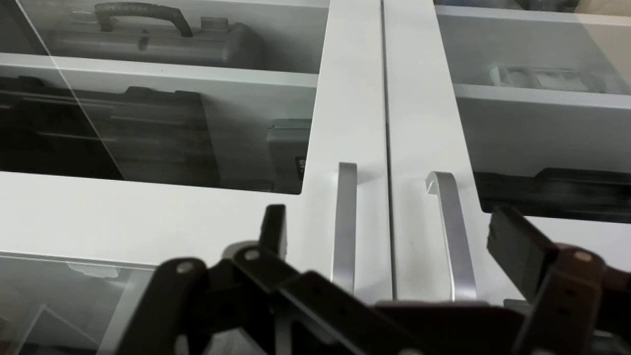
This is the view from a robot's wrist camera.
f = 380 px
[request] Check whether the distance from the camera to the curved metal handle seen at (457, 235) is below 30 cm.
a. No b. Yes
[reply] b
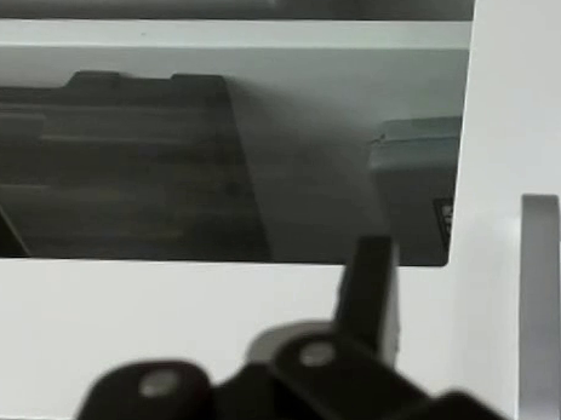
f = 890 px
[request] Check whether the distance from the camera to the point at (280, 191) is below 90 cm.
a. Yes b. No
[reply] a
